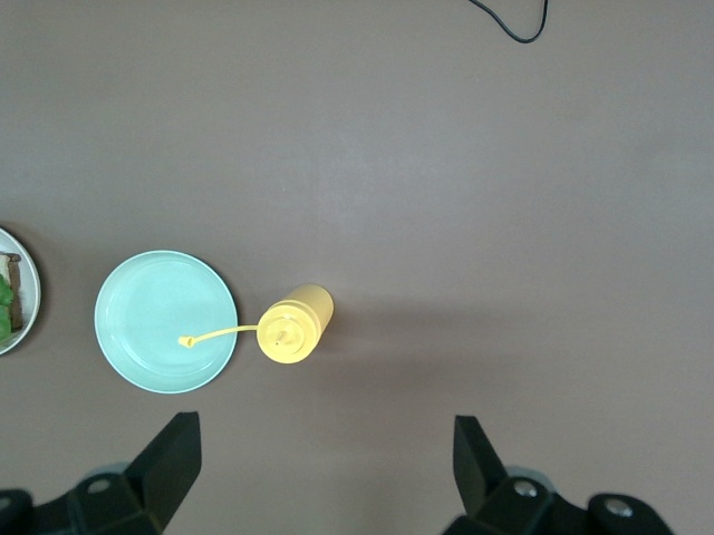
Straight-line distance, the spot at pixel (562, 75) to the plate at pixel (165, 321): 63.4cm.
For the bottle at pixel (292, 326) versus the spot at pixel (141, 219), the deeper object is the spot at pixel (141, 219).
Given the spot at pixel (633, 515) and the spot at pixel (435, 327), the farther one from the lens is the spot at pixel (435, 327).
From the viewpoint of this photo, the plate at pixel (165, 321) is 60.3cm away.
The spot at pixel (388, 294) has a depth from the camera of 59.7cm.
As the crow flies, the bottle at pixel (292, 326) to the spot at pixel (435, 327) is 24.2cm.
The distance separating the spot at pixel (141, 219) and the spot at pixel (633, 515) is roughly 63.5cm.
